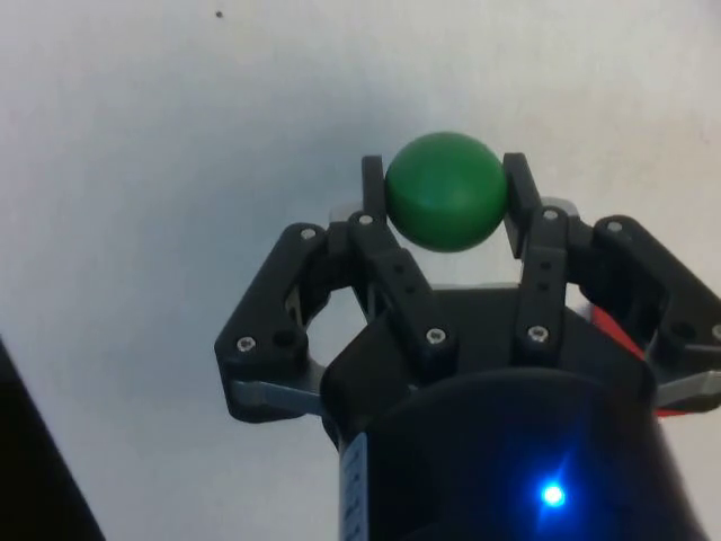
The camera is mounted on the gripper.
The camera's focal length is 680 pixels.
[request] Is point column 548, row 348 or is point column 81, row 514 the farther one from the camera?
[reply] point column 81, row 514
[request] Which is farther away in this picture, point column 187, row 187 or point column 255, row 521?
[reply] point column 255, row 521
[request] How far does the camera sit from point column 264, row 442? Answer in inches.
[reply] 18.6
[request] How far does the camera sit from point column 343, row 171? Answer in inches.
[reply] 13.6
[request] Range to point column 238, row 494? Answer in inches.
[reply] 20.0
